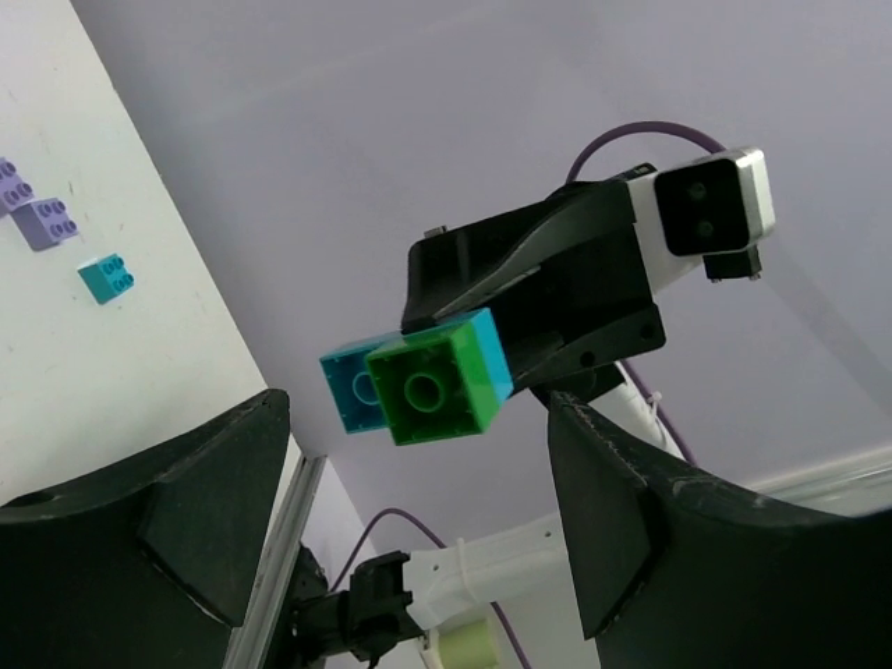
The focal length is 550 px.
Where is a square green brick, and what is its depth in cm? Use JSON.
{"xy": [432, 382], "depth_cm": 17.2}
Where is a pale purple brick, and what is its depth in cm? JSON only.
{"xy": [45, 223], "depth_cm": 40.9}
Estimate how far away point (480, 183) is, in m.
0.702
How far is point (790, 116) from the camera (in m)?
0.682
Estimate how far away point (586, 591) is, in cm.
11.0
